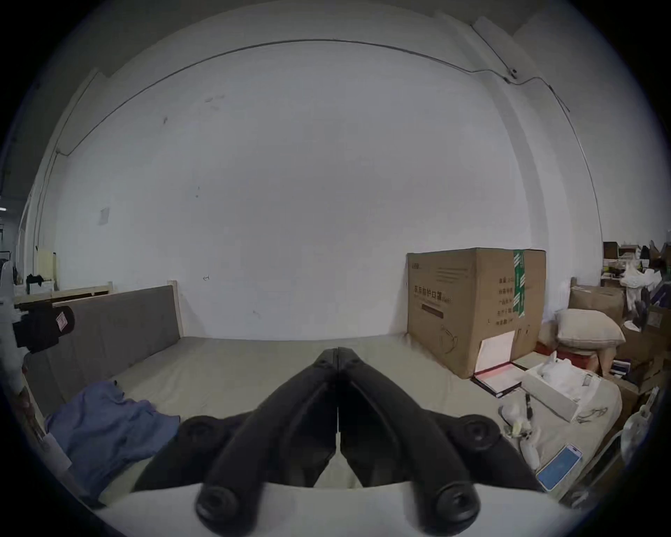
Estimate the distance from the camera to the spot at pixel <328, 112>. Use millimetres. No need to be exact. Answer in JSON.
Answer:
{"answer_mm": 1096}
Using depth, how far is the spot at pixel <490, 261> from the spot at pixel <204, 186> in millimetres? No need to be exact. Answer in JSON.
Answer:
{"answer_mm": 1596}
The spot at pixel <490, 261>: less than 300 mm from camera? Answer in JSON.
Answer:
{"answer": false}
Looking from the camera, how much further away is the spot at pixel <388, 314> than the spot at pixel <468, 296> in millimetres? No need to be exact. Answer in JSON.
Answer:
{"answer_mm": 553}
